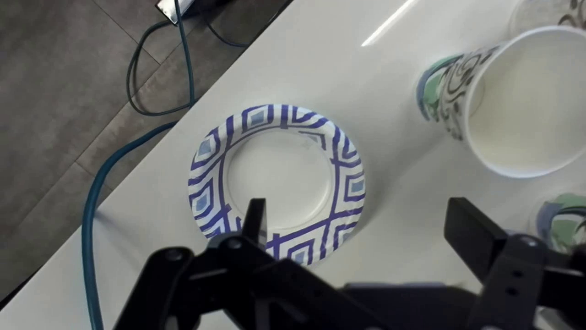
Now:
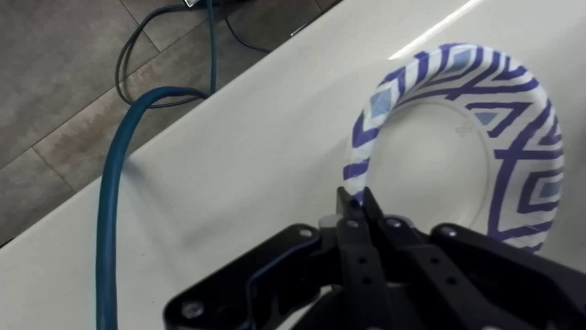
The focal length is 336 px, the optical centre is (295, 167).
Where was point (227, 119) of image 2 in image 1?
[149, 180]
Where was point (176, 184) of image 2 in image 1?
[129, 220]
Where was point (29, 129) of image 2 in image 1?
[70, 147]
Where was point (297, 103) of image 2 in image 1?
[189, 164]
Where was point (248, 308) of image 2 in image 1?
on the gripper
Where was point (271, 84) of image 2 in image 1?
[170, 156]
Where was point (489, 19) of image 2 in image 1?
[303, 91]
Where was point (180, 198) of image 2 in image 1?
[133, 228]
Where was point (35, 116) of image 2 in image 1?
[71, 135]
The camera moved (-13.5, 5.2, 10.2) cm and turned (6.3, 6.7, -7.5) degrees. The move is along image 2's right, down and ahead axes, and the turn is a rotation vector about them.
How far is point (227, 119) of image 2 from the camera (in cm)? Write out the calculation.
In image 1: (149, 180)
Lens distortion: small
With the camera's turn undone = (149, 180) rotated by (-6.3, -6.7, 7.5) degrees = (95, 196)
Parallax in x = 95 − 227 = -132 px
Pixels from centre = 95 − 295 = -200 px
Depth = (focal length × move right − pixels from centre × move ahead) ÷ parallax = (336 × (-13.5) − (-200) × 10.2) ÷ (-132) = (-4536 − (-2040)) ÷ (-132) = -2496 ÷ (-132) = 18.9 cm
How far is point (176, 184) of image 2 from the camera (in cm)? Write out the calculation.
In image 1: (129, 220)
Lens distortion: small
With the camera's turn undone = (129, 220) rotated by (-6.3, -6.7, 7.5) degrees = (64, 237)
Parallax in x = 64 − 176 = -112 px
Pixels from centre = 64 − 295 = -231 px
Depth = (focal length × move right − pixels from centre × move ahead) ÷ parallax = (336 × (-13.5) − (-231) × 10.2) ÷ (-112) = (-4536 − (-2356.2)) ÷ (-112) = -2179.8 ÷ (-112) = 19.5 cm
